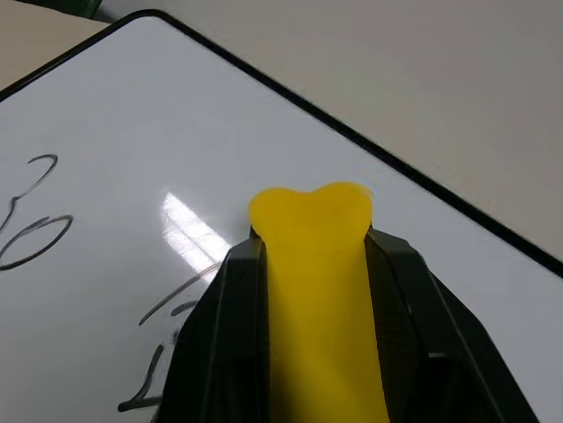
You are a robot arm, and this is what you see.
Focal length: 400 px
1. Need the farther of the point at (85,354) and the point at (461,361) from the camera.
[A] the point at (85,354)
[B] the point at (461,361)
A
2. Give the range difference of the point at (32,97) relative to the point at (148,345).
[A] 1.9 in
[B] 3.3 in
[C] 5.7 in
A
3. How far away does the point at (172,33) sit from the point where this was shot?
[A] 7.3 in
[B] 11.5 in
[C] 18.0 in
A
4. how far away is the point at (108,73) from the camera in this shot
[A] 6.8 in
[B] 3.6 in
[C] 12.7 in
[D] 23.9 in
A
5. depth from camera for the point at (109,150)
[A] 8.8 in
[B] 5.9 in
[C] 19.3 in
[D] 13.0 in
B
